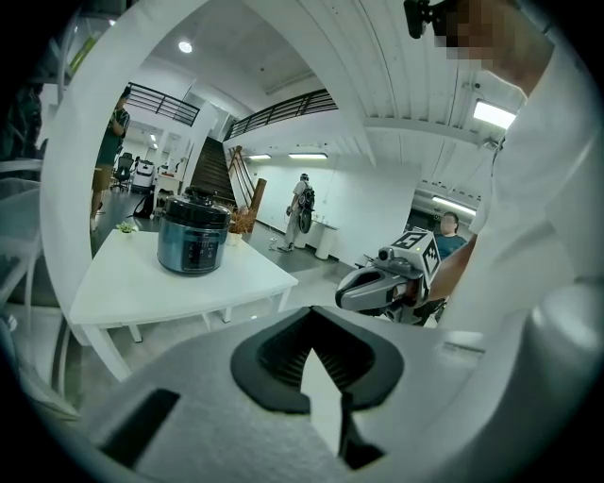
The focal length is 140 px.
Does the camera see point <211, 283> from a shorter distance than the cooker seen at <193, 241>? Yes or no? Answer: No.
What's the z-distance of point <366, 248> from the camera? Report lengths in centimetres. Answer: 295 centimetres.
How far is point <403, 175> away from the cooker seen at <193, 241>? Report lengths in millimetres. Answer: 3513 millimetres.
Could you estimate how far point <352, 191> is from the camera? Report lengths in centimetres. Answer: 317 centimetres.
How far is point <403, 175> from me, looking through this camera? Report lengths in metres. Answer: 2.54 metres.
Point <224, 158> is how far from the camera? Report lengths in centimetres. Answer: 440 centimetres.
